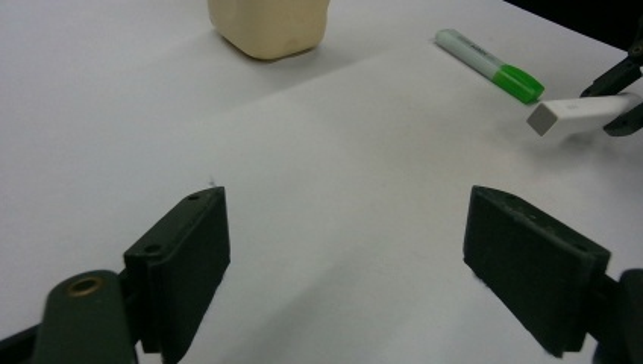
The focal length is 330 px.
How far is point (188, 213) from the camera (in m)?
0.080
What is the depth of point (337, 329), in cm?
14.2
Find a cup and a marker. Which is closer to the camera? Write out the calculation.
Cup: pixel (270, 26), depth ≈ 24.8 cm
Marker: pixel (490, 64), depth ≈ 31.5 cm
Comparison: 24.8 < 31.5
Answer: cup
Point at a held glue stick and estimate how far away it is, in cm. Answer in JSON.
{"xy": [581, 112], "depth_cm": 22.5}
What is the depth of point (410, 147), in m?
0.233
